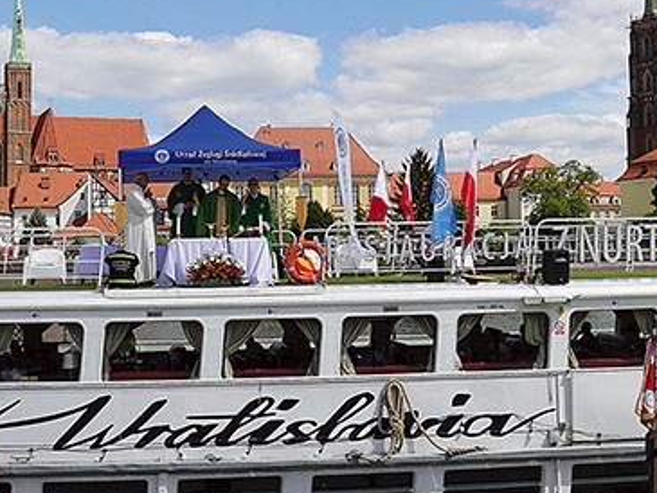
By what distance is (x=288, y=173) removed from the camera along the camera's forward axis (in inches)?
550

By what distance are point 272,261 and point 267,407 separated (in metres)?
2.36

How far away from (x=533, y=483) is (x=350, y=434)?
2.11 metres

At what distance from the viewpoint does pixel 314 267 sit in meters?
12.2

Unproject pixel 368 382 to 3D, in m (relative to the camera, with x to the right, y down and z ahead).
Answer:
(0.42, 1.45, 11.33)

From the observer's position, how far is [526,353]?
12.5 metres

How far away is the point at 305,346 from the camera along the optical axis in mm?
12184

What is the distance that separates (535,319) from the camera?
12.0 m

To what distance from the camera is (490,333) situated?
41.3 ft

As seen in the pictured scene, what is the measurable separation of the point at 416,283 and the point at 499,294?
1346 millimetres

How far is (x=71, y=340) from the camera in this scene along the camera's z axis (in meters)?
12.7

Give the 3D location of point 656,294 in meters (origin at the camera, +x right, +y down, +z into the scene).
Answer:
(3.73, 0.54, 11.95)

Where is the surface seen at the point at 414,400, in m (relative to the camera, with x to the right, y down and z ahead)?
(0.93, 1.66, 11.42)

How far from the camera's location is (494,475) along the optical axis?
37.9ft

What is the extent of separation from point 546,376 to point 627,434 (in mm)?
1112

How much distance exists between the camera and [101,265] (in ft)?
40.1

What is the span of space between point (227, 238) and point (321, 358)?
6.93 feet

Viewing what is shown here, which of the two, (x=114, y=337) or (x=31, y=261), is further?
(x=31, y=261)

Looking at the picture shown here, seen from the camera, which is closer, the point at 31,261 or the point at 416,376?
the point at 416,376

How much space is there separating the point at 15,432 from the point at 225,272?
283 cm

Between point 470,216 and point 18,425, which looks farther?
point 470,216
